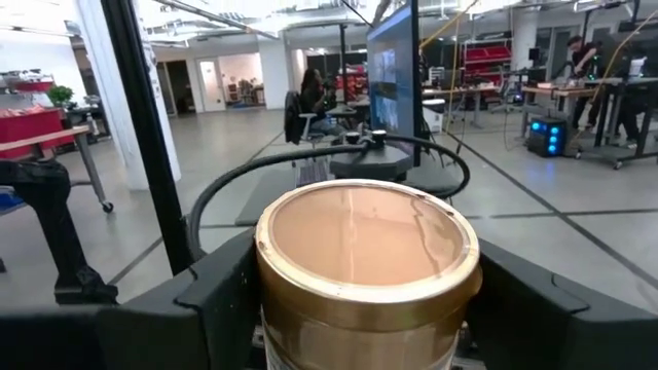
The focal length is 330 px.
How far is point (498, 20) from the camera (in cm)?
531.3
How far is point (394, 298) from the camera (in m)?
0.071
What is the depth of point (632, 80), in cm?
347.7
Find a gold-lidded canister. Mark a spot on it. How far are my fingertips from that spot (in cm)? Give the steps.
Where the fingertips would meet: pixel (361, 243), depth ~ 10.9 cm
Gold-lidded canister: pixel (365, 269), depth ~ 8.8 cm
Forward = object depth - fingertip depth = 8.8 - 10.9 = -2.1 cm
Right of the fingertips ~ -0.1 cm
Down from the fingertips ~ 0.3 cm
Straight-line distance = sqrt(forward**2 + right**2 + down**2) = sqrt((-2.1)**2 + (-0.1)**2 + 0.3**2) = 2.1 cm
